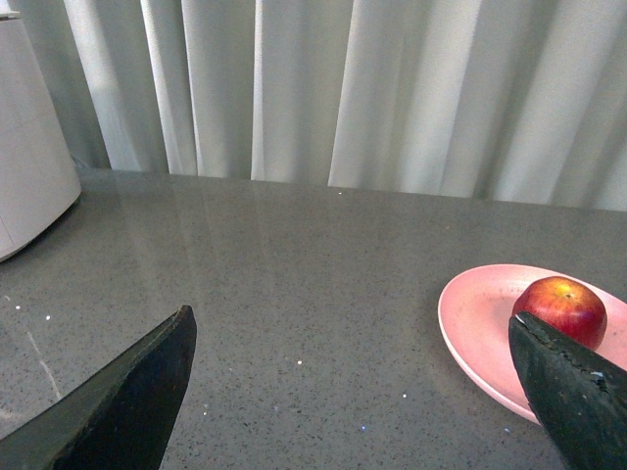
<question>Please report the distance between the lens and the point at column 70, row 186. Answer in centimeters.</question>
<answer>Its depth is about 64 centimeters.</answer>
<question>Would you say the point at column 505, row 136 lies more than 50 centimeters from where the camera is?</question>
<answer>yes</answer>
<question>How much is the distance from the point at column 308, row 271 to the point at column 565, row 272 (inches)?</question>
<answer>About 14 inches apart.</answer>
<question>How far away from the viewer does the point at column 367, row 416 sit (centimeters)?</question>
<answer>About 34 centimeters from the camera.</answer>
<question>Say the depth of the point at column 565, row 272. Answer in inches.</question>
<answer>The point at column 565, row 272 sits about 20 inches away.</answer>
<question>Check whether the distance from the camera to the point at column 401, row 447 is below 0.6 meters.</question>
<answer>yes</answer>
